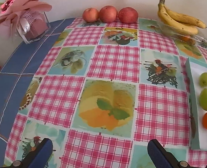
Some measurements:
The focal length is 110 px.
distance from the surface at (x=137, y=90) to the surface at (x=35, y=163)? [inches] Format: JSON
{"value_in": 8.4}
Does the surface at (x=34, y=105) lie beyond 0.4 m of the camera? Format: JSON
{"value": false}
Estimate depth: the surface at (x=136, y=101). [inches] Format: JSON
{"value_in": 8.5}
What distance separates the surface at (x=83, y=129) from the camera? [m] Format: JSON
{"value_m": 0.194}
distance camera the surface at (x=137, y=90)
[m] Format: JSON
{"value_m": 0.229}
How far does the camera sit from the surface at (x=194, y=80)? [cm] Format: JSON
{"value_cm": 22.4}
